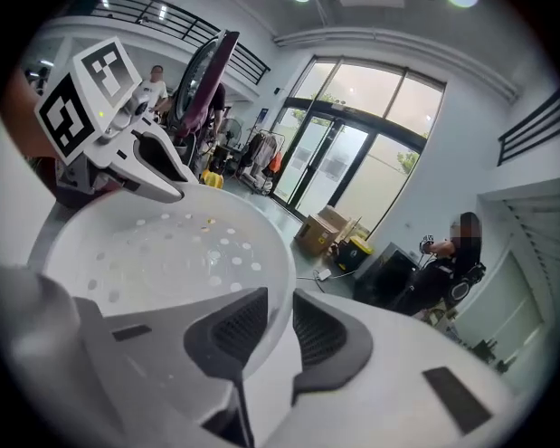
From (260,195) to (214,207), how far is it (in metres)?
3.329

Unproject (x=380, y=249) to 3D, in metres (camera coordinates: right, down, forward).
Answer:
(1.679, 0.429, 1.958)

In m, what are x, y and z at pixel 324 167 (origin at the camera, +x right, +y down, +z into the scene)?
(0.944, -1.201, 2.713)

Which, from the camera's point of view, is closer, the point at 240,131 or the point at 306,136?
the point at 306,136

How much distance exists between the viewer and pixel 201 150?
45.57 inches

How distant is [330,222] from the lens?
2.235 metres

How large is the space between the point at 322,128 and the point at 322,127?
0.050 meters

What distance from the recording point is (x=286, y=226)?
2.568m

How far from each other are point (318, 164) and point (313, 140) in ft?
2.021

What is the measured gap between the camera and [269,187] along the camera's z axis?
338.3cm

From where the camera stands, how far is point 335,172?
259.1 centimetres

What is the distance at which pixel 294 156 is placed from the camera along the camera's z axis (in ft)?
10.216

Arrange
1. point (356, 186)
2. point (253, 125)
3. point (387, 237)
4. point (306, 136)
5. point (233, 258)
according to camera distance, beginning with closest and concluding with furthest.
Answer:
point (233, 258), point (387, 237), point (356, 186), point (306, 136), point (253, 125)

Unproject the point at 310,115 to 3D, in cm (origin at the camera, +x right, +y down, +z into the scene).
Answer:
(72.8, -261.0, 271.6)

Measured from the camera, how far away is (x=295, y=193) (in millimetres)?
3162

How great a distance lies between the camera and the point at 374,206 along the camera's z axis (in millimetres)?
2200

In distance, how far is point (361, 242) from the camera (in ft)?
6.527

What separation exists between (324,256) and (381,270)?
95.1 cm

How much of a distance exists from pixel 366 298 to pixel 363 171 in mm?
2181

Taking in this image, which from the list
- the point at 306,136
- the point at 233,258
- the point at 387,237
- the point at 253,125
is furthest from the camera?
the point at 253,125

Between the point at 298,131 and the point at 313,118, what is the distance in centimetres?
48.7

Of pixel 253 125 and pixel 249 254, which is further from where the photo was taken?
pixel 253 125

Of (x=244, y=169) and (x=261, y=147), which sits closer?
(x=261, y=147)
